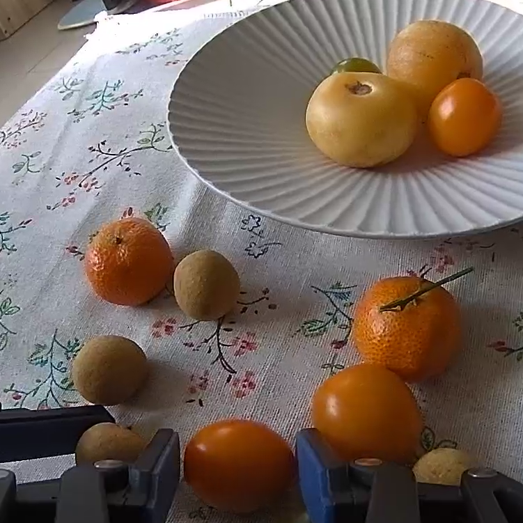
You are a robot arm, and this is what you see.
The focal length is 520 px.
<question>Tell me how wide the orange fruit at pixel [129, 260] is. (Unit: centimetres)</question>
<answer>Approximately 3.6 centimeters.</answer>
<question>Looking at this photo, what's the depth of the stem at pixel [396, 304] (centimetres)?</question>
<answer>It's 15.7 centimeters away.</answer>
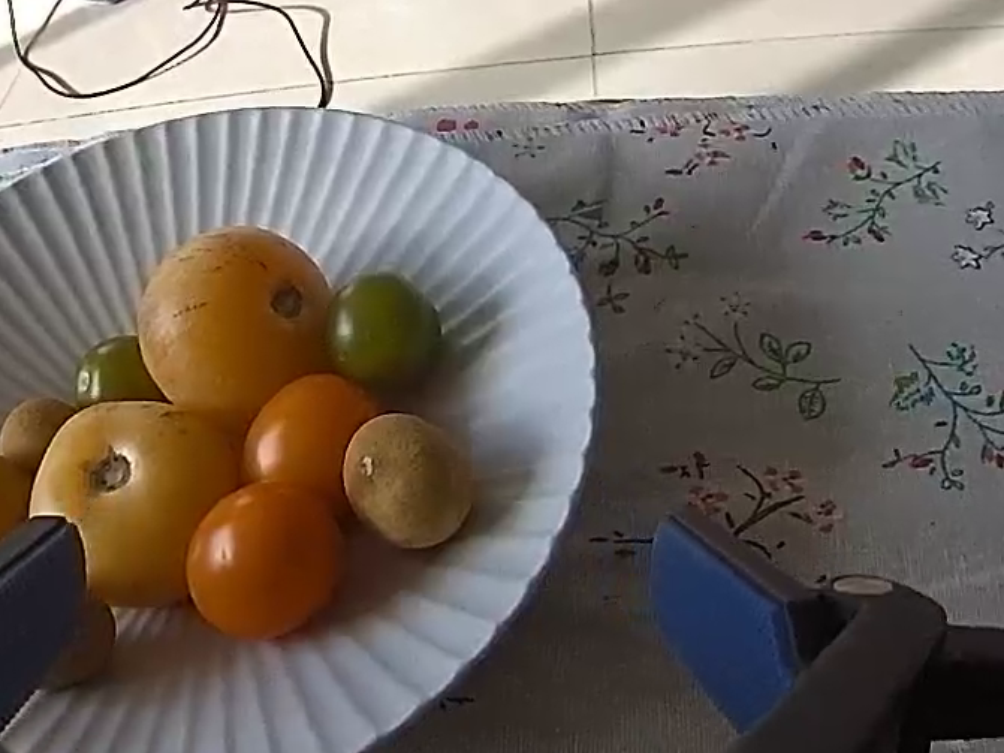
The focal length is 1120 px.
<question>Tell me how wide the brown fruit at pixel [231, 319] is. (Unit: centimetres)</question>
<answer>Approximately 4.8 centimeters.</answer>
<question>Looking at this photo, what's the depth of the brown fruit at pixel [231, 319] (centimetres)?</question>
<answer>It's 25.1 centimeters away.</answer>
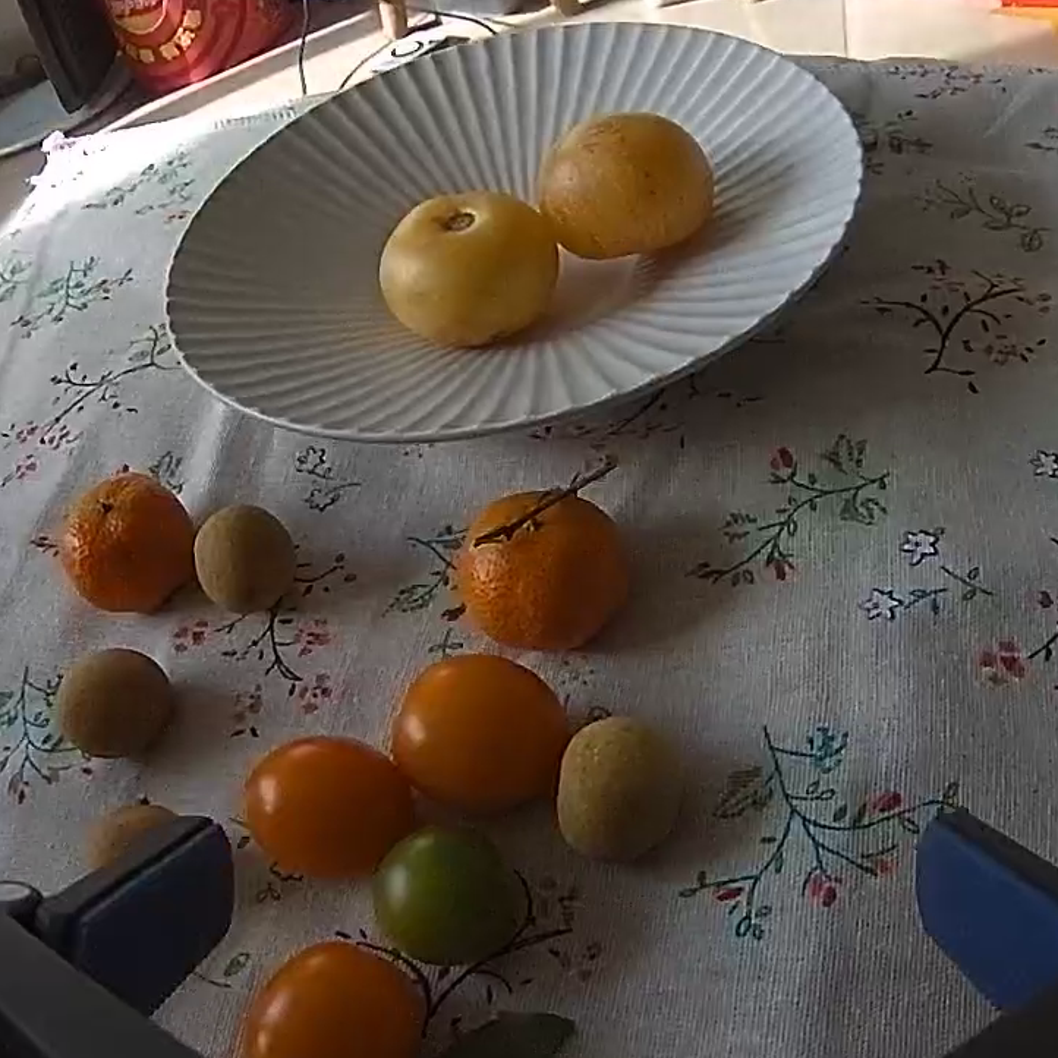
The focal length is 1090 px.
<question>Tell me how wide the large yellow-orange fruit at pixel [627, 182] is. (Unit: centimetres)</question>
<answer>Approximately 4.9 centimeters.</answer>
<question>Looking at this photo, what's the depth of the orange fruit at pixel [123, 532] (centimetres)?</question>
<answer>It's 26.3 centimeters away.</answer>
